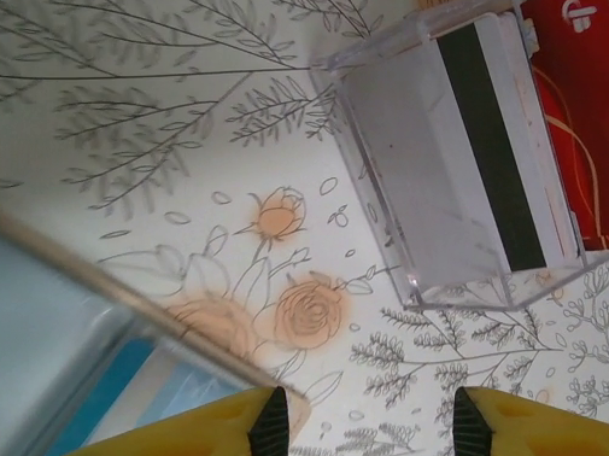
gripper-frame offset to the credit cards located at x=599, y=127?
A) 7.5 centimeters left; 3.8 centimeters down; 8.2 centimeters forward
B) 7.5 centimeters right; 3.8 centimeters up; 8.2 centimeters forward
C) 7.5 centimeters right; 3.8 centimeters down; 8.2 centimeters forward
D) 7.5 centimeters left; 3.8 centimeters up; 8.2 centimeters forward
B
